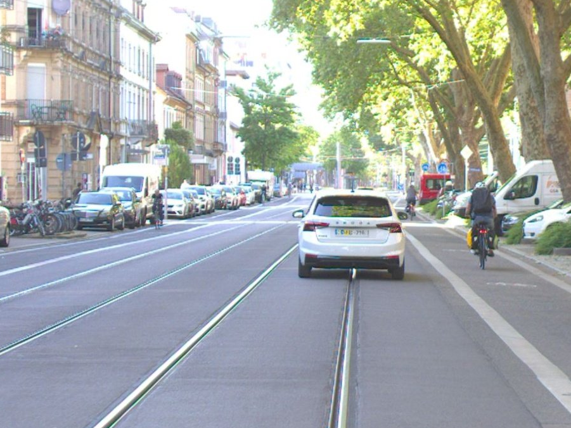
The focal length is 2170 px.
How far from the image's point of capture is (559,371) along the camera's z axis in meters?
17.9

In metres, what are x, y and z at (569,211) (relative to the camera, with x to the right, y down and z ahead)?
(7.33, -0.07, 55.93)

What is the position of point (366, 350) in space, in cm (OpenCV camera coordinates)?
(72, 121, 1927)

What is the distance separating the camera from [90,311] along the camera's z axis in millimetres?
25001

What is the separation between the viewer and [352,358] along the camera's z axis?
18.7 m

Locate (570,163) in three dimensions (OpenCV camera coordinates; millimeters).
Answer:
(8896, -1595, 67677)

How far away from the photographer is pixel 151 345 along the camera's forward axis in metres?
19.9

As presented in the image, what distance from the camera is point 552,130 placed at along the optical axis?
71.3 metres

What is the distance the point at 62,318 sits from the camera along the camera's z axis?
23686 mm

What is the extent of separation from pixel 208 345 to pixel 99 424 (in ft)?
21.2

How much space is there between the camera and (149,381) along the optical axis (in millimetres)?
16470

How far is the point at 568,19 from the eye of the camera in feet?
194

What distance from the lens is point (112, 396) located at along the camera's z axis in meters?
15.5
